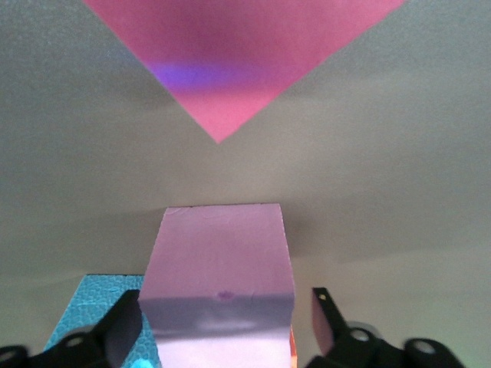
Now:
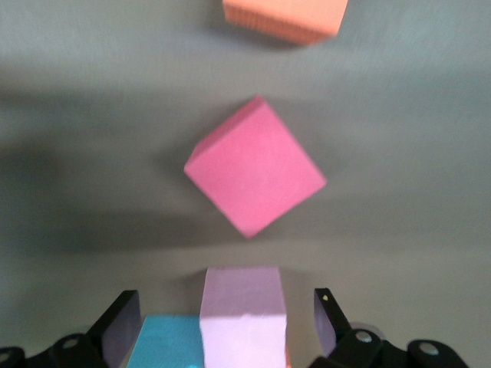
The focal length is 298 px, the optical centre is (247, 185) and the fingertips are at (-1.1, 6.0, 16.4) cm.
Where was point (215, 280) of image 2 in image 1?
[177, 224]
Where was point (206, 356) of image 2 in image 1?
[160, 351]
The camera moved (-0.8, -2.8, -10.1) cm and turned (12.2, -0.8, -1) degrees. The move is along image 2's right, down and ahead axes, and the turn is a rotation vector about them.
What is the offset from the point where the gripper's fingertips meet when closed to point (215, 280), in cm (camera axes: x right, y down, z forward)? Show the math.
Same point in image 1: (177, 224)
Lens distortion: small
Without the rotation = (177, 224) rotated by (-12.2, 0.8, 1) degrees = (177, 290)
Parallax in x = 177 − 215 = -38 px
Pixels from centre = 177 − 247 = -70 px
Depth = (focal length × move right − pixels from centre × move ahead) ÷ parallax = (298 × (-0.8) − (-70) × (-10.1)) ÷ (-38) = (-238.4 − 707) ÷ (-38) = -945.4 ÷ (-38) = 24.9 cm
Right of the camera = (x − centre x) × depth ÷ focal length = (215 − 247) × 24.9 ÷ 298 = -2.7 cm
Down from the camera = (y − centre y) × depth ÷ focal length = (280 − 185) × 24.9 ÷ 298 = 7.9 cm
From the fingertips = (right, down, depth) − fingertips = (-2.7, 7.9, 24.9) − (-1.1, 6.0, 16.4) = (-1.6, 1.9, 8.5) cm
Between the fingers? no
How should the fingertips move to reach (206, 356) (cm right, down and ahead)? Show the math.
Same point in image 1: (160, 351)
Lens distortion: small
Without the rotation = (160, 351) rotated by (-12.2, 0.8, 1) degrees = (147, 444)
Parallax in y = 444 − 356 = 88 px
Pixels from centre = 444 − 185 = 259 px
Depth = (focal length × move down − pixels from centre × move ahead) ÷ parallax = (298 × (-2.8) − 259 × (-10.1)) ÷ 88 = (-834.4 − (-2615.9)) ÷ 88 = 1781.5 ÷ 88 = 20.2 cm
Right of the camera ≈ -2.8 cm
Down from the camera ≈ 11.7 cm
From the fingertips = (right, down, depth) − fingertips = (-2.8, 11.7, 20.2) − (-1.1, 6.0, 16.4) = (-1.7, 5.7, 3.8) cm
Between the fingers? no
